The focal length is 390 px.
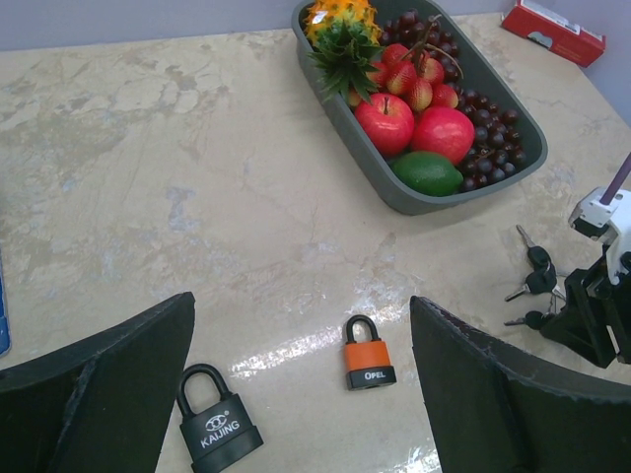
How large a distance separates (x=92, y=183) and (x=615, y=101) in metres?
0.866

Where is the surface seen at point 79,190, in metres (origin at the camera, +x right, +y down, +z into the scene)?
(-0.254, -0.051, 0.399)

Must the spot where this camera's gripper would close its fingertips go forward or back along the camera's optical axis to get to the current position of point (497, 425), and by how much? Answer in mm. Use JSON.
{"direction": "back", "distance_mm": 72}

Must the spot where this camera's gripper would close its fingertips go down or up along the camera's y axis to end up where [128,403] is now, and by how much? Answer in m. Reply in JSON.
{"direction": "down", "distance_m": 0.017}

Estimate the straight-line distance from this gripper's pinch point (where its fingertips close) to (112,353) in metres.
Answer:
0.072

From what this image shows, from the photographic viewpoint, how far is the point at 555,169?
22.61 inches

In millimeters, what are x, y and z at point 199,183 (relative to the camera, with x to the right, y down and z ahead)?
(-138, -63, 434)

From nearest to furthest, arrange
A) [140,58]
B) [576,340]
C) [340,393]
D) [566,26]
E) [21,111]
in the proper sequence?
[340,393]
[576,340]
[21,111]
[140,58]
[566,26]

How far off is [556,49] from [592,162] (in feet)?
0.832

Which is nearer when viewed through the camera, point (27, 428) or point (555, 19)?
point (27, 428)

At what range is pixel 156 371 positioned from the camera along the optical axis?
0.369ft

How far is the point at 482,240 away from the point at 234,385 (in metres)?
0.341

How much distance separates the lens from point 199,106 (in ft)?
1.575

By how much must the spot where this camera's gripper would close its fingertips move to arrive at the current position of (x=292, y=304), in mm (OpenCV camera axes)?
(-22, 42, 248)

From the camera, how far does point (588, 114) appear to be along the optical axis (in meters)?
0.653

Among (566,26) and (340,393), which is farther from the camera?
(566,26)

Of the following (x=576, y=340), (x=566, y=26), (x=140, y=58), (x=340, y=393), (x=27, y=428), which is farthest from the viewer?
(x=566, y=26)

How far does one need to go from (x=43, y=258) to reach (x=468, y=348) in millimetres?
405

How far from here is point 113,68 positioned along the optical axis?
47.7 centimetres

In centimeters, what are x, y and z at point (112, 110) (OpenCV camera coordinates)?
(-24.7, -15.2, 45.0)

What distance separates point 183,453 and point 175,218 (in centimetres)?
22.5

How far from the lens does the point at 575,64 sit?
0.714 meters

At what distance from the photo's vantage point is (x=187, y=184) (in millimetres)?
430

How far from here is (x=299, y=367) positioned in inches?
14.61

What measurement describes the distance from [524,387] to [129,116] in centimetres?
49.7

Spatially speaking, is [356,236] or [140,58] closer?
[356,236]

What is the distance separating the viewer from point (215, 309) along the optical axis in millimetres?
377
